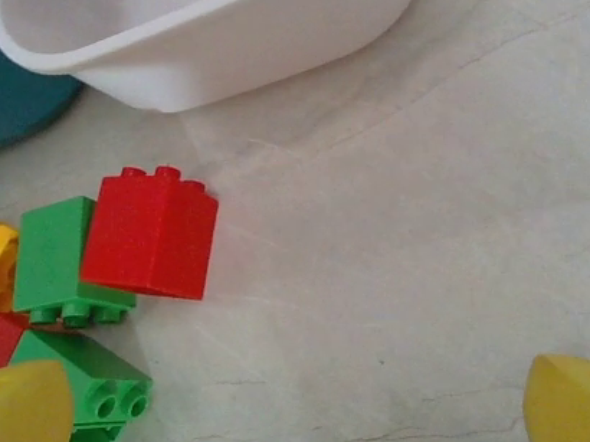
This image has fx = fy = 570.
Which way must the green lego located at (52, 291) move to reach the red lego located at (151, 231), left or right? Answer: right
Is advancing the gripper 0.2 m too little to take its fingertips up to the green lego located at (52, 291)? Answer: No.
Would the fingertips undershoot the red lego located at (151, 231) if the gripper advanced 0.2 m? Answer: No.
